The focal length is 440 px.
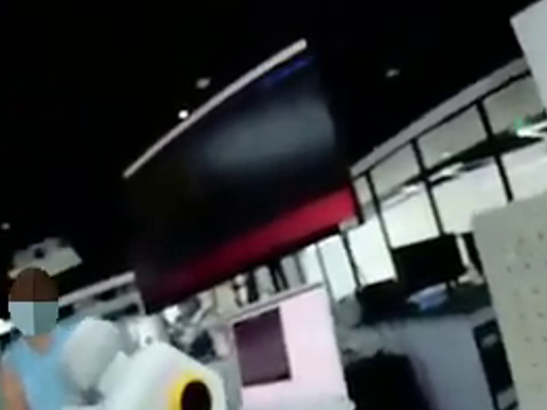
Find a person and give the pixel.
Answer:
(36,369)

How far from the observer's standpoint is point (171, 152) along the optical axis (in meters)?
0.935

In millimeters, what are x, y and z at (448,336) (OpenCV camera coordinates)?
(971, 725, 2245)

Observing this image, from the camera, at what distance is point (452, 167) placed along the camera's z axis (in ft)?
14.104

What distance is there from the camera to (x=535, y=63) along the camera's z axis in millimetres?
2501

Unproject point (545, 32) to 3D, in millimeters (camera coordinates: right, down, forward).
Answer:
(1625, -1281, 2391)

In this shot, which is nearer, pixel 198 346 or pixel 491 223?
pixel 491 223

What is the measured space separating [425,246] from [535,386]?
274.5 cm

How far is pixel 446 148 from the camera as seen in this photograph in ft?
14.231

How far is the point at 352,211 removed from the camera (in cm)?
67.6

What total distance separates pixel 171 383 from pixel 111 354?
0.033 metres

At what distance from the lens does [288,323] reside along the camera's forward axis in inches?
34.68

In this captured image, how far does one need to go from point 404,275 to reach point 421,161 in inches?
82.47

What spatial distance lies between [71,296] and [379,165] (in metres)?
4.396

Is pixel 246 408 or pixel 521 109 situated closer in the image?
pixel 246 408

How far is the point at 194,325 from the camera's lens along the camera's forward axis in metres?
4.772

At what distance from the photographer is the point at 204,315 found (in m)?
4.833

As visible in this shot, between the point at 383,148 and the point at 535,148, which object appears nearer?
the point at 535,148
